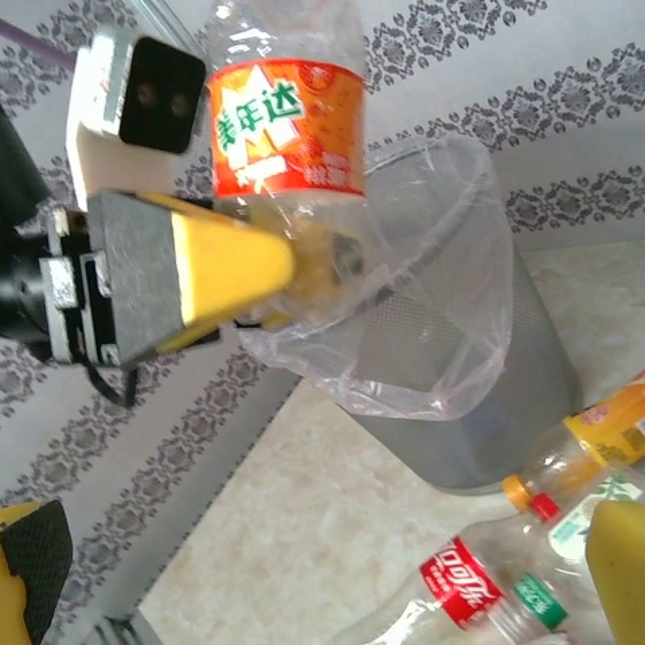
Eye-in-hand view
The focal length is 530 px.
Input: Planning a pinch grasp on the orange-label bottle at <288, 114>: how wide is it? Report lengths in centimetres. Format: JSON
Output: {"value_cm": 5.2}
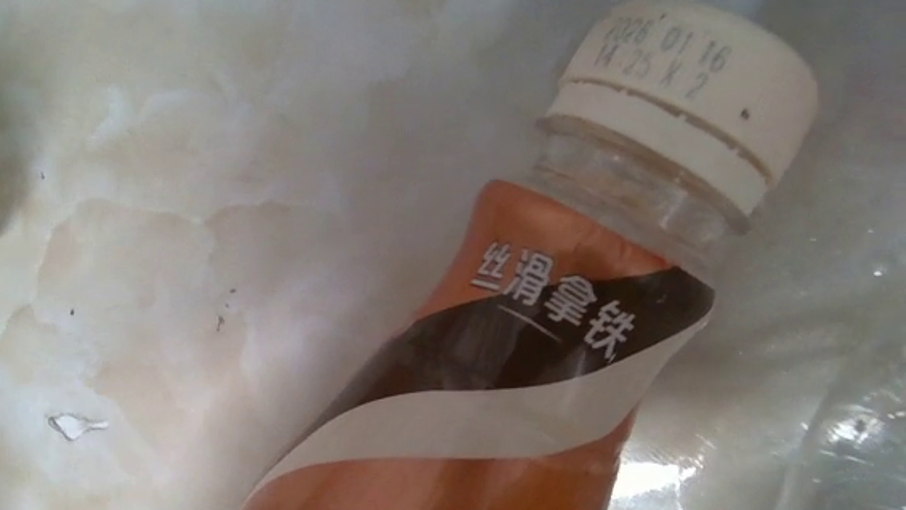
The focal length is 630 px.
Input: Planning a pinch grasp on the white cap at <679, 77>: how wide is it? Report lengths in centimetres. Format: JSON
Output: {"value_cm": 1.8}
